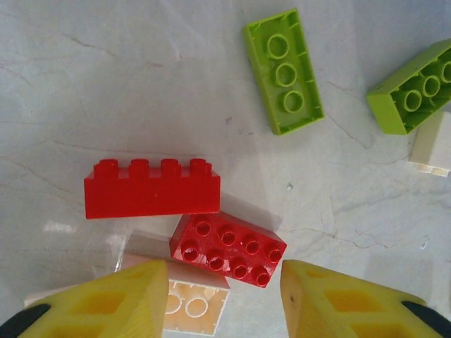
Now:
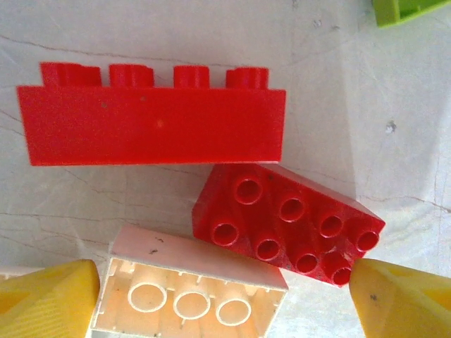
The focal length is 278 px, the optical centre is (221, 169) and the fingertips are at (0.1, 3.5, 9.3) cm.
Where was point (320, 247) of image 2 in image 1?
[248, 261]
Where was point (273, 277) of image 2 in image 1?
[221, 281]
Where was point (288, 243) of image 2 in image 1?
[228, 259]
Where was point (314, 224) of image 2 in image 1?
[243, 247]
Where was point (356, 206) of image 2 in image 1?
[269, 235]
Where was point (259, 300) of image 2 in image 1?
[212, 298]
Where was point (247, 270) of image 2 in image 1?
[204, 278]
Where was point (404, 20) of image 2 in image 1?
[283, 134]
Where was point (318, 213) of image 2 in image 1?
[244, 240]
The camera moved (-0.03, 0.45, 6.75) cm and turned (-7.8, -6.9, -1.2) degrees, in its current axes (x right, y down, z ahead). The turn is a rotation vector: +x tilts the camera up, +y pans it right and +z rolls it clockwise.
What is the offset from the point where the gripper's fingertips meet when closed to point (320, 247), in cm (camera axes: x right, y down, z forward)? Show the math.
In image 1: (248, 261)
Lens distortion: small
Corrected for the turn = (248, 261) rotated by (7.8, 6.9, 1.2) degrees = (279, 223)
Parallax in x = 279 - 320 = -41 px
Pixels from centre = 279 - 221 = 58 px
Depth = (focal length × move right - pixels from centre × move ahead) / parallax = (278 × (-0.03) - 58 × 6.75) / (-41) = (-8.34 - 391.5) / (-41) = -399.84 / (-41) = 9.8 cm
Right of the camera = (x - centre x) × depth / focal length = (320 - 221) × 9.8 / 278 = 3.5 cm
Down from the camera = (y - centre y) × depth / focal length = (247 - 169) × 9.8 / 278 = 2.7 cm
From the fingertips = (right, down, depth) - fingertips = (3.5, 2.7, 9.8) - (0.1, 3.5, 9.3) = (3.4, -0.8, 0.5) cm
Between the fingers? maybe
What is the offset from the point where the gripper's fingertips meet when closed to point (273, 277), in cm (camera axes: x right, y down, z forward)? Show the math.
In image 1: (221, 281)
Lens distortion: small
Corrected for the turn = (221, 281) rotated by (7.8, 6.9, 1.2) degrees = (252, 240)
Parallax in y = 240 - 277 = -37 px
Pixels from centre = 240 - 169 = 71 px
Depth = (focal length × move down - pixels from centre × move ahead) / parallax = (278 × 0.45 - 71 × 6.75) / (-37) = (125.1 - 479.25) / (-37) = -354.15 / (-37) = 9.6 cm
Right of the camera = (x - centre x) × depth / focal length = (273 - 221) × 9.6 / 278 = 1.8 cm
Down from the camera = (y - centre y) × depth / focal length = (277 - 169) × 9.6 / 278 = 3.7 cm
From the fingertips = (right, down, depth) - fingertips = (1.8, 3.7, 9.6) - (0.1, 3.5, 9.3) = (1.7, 0.2, 0.3) cm
Between the fingers? yes
